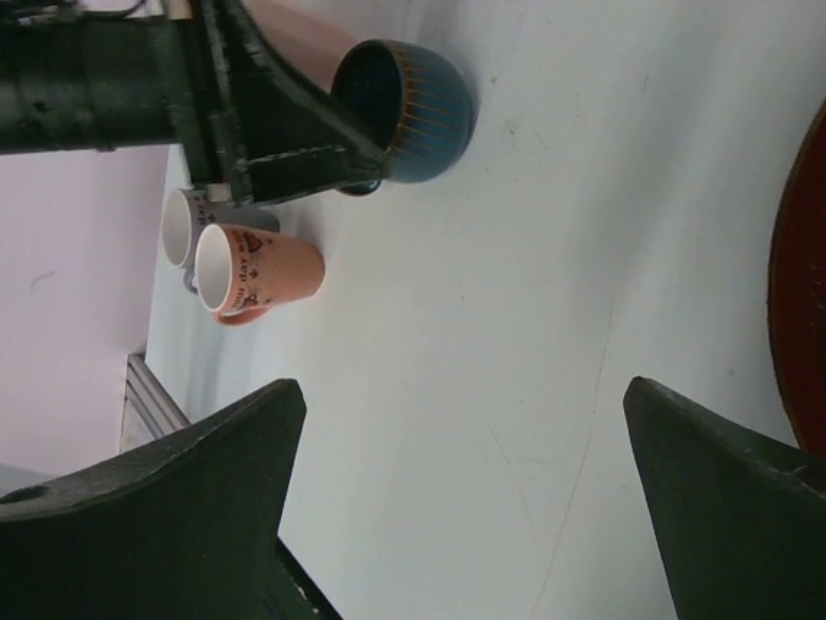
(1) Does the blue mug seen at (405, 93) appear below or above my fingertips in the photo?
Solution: above
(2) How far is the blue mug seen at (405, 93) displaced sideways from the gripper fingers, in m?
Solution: 0.034 to the left
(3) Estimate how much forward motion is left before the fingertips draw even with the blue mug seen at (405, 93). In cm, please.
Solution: 22.5
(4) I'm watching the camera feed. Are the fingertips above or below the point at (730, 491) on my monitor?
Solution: above
